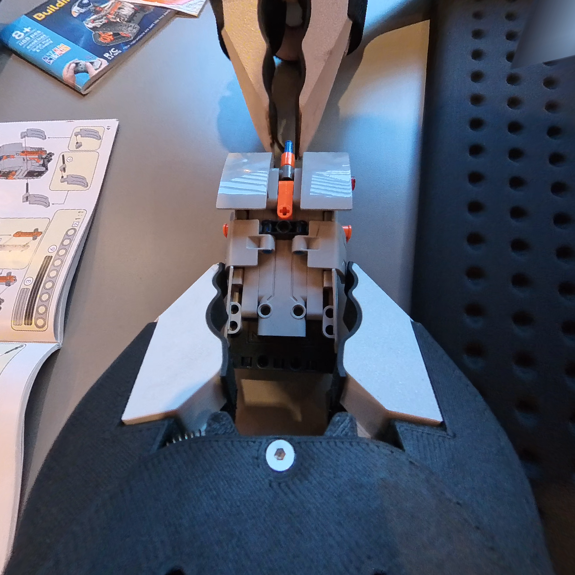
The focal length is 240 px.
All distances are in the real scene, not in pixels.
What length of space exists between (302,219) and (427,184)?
0.10 metres

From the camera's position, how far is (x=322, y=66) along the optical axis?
124mm

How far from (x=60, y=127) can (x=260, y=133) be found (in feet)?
0.63

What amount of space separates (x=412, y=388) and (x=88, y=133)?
28.8cm

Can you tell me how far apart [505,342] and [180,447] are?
15.5 cm

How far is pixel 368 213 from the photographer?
171 millimetres

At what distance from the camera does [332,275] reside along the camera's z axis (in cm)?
11.5

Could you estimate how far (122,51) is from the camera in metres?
0.22

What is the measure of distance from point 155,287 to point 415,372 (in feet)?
0.53

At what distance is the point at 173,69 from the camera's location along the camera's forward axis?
0.22m

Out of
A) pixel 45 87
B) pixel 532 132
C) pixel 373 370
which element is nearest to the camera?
pixel 373 370

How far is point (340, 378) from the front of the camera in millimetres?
72

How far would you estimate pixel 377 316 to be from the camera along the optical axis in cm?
9.3

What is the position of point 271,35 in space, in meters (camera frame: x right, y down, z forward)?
(-0.010, -0.154, 0.147)

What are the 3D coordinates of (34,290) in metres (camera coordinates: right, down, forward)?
(-0.167, 0.002, 0.159)

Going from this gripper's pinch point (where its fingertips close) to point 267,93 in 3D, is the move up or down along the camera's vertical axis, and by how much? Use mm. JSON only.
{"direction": "up", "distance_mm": 90}

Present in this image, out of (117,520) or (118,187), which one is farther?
(118,187)

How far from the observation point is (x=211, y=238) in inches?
6.80

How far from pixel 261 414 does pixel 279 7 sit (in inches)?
9.52

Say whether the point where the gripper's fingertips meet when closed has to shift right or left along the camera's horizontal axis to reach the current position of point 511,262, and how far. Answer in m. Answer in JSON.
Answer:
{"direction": "right", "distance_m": 0.127}

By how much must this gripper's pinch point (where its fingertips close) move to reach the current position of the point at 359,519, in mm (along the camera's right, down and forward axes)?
(13, 55, -111)

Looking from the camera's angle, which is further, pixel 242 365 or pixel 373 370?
pixel 242 365

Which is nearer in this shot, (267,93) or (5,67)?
(267,93)

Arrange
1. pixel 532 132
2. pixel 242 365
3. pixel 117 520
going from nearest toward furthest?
pixel 117 520, pixel 242 365, pixel 532 132

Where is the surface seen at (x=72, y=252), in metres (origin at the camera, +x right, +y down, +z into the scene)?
(-0.149, -0.024, 0.166)

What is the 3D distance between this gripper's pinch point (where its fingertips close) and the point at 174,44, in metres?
0.25

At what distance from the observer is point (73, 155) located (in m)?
0.20
